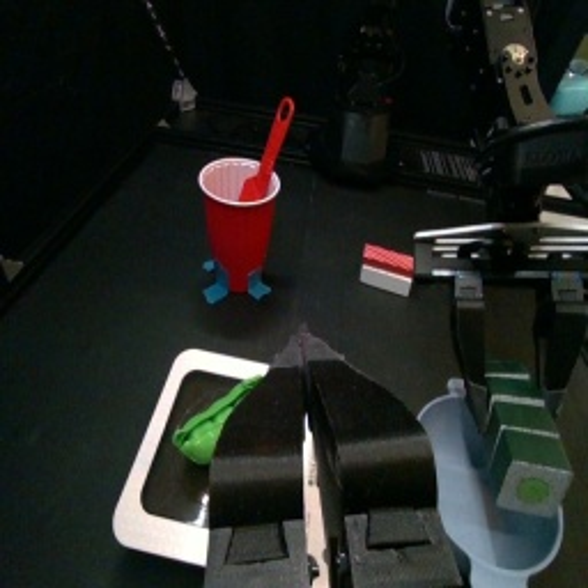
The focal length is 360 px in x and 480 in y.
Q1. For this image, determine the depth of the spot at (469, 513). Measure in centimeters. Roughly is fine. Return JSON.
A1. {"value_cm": 31}

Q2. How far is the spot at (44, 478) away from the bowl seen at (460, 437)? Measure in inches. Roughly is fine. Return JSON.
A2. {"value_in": 15}

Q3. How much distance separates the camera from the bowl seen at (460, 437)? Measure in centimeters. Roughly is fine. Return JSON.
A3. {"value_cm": 35}

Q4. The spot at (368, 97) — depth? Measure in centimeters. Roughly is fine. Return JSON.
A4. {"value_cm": 65}

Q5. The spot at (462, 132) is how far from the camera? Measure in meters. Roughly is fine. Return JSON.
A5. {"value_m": 0.90}

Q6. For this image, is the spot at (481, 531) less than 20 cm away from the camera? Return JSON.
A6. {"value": false}

